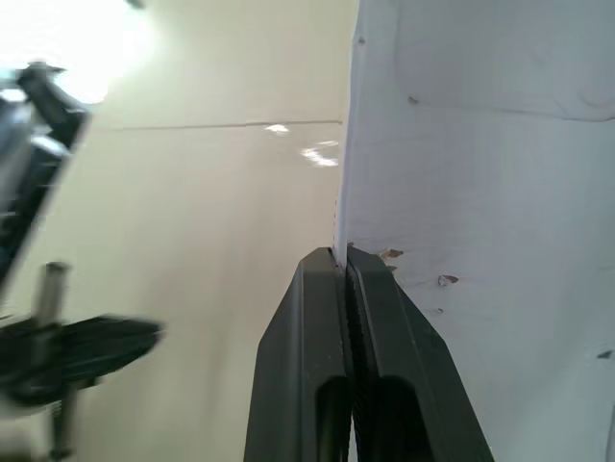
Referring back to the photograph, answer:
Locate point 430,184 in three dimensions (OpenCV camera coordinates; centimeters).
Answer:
(4.0, -1.4, 11.8)

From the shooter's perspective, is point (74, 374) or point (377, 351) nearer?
point (377, 351)

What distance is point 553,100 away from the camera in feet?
0.430

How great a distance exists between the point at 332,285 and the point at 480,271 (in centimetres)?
6.5

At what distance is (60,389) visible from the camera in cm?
22.8

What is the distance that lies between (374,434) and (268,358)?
21mm

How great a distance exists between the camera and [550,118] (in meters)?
0.131

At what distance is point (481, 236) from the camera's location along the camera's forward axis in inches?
4.67

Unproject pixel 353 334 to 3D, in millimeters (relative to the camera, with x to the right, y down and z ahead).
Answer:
(9, 19, 70)

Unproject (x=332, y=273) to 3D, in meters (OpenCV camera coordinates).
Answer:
(0.006, 0.009, 0.078)

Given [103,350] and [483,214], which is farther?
[103,350]

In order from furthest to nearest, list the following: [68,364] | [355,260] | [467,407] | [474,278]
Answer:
[68,364] → [474,278] → [355,260] → [467,407]

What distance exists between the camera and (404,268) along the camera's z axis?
0.113 meters

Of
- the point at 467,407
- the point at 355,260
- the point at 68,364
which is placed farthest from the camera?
the point at 68,364

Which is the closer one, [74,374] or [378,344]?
[378,344]

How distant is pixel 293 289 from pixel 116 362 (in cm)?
20.8

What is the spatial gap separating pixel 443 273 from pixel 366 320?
0.187 feet

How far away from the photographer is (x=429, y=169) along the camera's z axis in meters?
0.119

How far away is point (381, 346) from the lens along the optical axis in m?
0.062

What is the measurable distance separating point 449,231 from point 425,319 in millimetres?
55

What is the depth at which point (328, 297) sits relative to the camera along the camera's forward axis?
7.1cm

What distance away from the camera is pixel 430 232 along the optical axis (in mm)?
114
